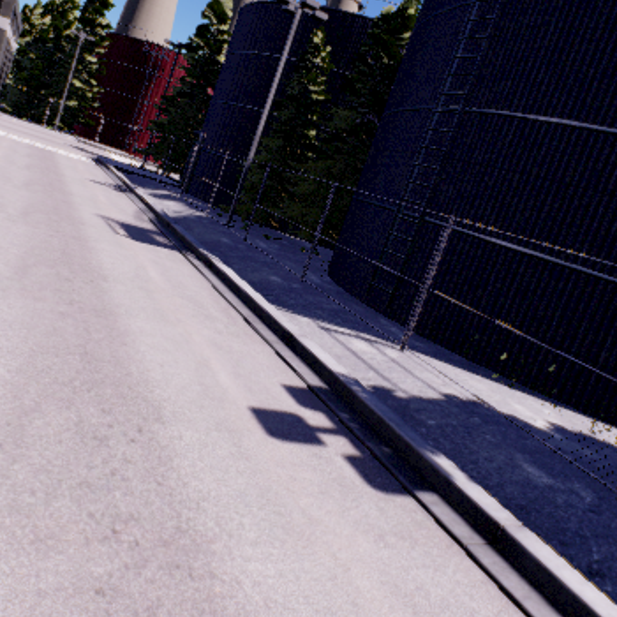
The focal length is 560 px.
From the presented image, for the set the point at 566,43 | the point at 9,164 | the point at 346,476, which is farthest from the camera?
the point at 9,164

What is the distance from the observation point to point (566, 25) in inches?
516

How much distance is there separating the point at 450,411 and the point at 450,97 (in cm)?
962

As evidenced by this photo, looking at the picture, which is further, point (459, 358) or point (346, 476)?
point (459, 358)

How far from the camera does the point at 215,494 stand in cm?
507

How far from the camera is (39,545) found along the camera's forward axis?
12.4ft

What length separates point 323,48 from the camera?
87.8ft

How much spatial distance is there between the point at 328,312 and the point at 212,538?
32.2 feet

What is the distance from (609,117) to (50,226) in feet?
42.6

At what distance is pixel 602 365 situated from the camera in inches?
507

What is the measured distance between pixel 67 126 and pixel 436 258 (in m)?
55.5

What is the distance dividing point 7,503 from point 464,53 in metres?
15.5

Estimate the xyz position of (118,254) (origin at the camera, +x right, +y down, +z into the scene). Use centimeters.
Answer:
(-431, -127, 1250)

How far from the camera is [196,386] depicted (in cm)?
710

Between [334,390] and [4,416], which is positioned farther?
[334,390]

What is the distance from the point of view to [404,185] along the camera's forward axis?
16438 mm

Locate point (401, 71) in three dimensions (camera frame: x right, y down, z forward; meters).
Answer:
(3.22, -8.36, 19.12)

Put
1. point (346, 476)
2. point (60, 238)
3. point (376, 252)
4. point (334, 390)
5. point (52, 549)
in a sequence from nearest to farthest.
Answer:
1. point (52, 549)
2. point (346, 476)
3. point (334, 390)
4. point (60, 238)
5. point (376, 252)

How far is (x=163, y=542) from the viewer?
4.26m

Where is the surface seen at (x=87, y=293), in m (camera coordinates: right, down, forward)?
(-3.62, -0.28, 9.05)

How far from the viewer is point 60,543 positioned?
3.87 meters

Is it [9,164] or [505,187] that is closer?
[505,187]

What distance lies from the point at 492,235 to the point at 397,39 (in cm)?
1533
